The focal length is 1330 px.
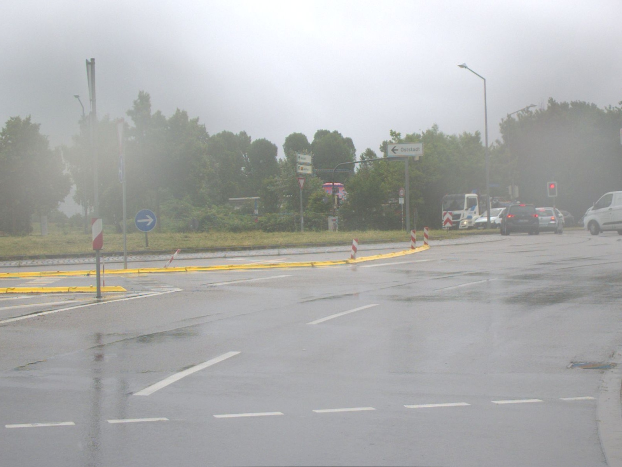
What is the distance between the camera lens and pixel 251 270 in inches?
1100

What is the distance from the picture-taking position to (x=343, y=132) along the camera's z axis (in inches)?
1799

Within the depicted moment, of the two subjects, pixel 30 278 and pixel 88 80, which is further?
pixel 30 278

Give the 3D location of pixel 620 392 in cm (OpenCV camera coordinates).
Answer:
(253, 129, 1088)

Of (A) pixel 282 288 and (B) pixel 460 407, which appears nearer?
(B) pixel 460 407

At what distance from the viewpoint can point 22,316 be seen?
17.5 metres

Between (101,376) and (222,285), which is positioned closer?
(101,376)

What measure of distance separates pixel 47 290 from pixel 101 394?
7.07ft

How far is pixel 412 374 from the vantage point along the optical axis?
45639mm

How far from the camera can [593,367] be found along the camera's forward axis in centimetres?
1234

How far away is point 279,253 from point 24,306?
45.2 ft

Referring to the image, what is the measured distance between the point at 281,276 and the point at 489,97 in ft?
70.4

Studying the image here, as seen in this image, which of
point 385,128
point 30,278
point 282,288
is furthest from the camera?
point 385,128

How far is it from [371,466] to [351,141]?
38.2 meters

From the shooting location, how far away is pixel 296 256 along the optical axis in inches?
1277

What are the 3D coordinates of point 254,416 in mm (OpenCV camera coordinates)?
(-403, 1297, 9510)

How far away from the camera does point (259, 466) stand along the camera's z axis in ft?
25.2

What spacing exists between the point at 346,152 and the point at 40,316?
1148 inches

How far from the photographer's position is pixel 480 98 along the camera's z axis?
1777 inches

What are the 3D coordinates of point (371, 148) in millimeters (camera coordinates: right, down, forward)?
(2075, -2923, 46051)

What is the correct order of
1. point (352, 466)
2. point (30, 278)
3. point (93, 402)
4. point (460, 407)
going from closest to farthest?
point (352, 466)
point (460, 407)
point (93, 402)
point (30, 278)

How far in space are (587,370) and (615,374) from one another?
0.54 meters

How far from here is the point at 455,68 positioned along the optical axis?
1780 inches
